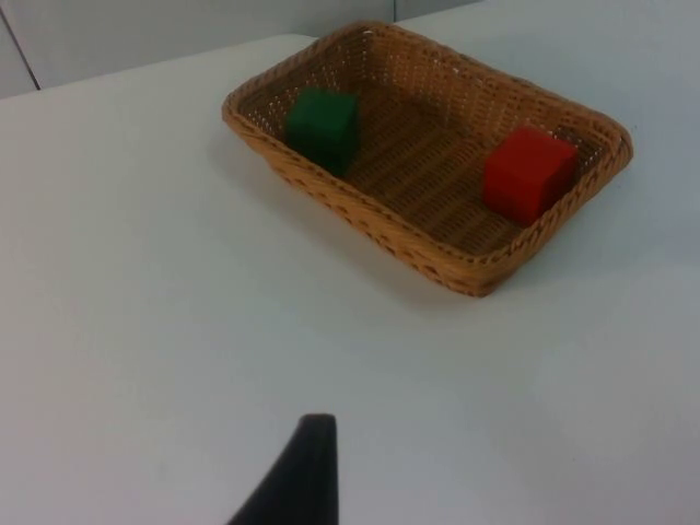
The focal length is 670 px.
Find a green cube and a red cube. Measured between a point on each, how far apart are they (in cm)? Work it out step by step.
Green cube: pixel (322, 126), depth ≈ 53.2 cm
Red cube: pixel (528, 174), depth ≈ 48.7 cm
Offset across the image ≈ 15.8 cm
Depth offset = 53.2 − 48.7 = 4.5 cm
Straight-line distance = √(offset across the image² + depth offset²) = √(15.8² + 4.5²) = 16.4 cm
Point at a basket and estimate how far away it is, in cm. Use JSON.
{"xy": [439, 109], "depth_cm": 60.6}
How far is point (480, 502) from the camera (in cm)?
39.8
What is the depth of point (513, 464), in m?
0.412
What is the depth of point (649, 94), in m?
0.641
